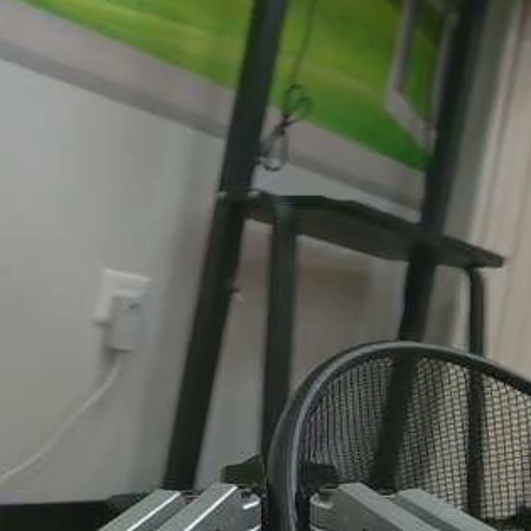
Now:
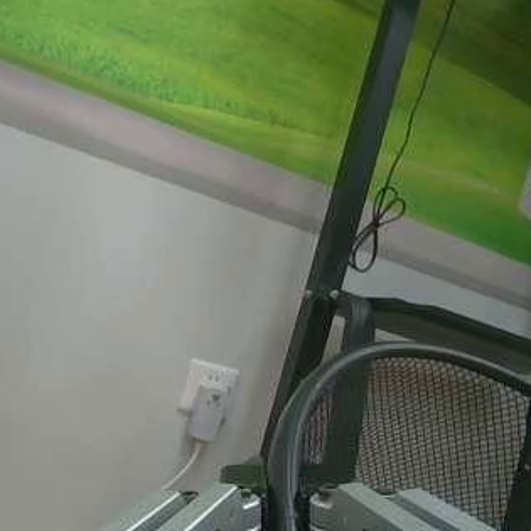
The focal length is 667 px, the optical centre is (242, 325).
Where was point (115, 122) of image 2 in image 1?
[0, 13]
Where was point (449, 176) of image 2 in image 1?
[327, 74]
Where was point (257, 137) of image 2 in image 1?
[150, 32]
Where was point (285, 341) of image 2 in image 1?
[191, 245]
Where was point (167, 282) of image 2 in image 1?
[73, 191]
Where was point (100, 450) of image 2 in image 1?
[21, 373]
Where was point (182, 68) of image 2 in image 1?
out of view
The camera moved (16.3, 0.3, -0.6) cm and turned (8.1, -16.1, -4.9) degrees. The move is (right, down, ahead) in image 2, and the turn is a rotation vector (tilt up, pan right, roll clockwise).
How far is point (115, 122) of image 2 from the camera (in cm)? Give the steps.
In image 1: (0, 13)
Lens distortion: small
With the camera's turn undone = (0, 13) rotated by (-8.1, 16.1, 4.9) degrees = (225, 125)
Parallax in x = 225 - 115 = 110 px
Pixels from centre = 225 - 242 = -17 px
Depth = (focal length · move right - pixels from centre · move ahead) / parallax = (667 · 16.3 - (-17) · (-0.6)) / 110 = (10872.1 - 10.2) / 110 = 10861.9 / 110 = 98.7 cm
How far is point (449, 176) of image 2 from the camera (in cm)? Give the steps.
In image 1: (327, 74)
Lens distortion: small
With the camera's turn undone = (327, 74) rotated by (-8.1, 16.1, 4.9) degrees = (541, 178)
Parallax in x = 541 - 449 = 92 px
Pixels from centre = 541 - 242 = 299 px
Depth = (focal length · move right - pixels from centre · move ahead) / parallax = (667 · 16.3 - 299 · (-0.6)) / 92 = (10872.1 - (-179.4)) / 92 = 11051.5 / 92 = 120.1 cm
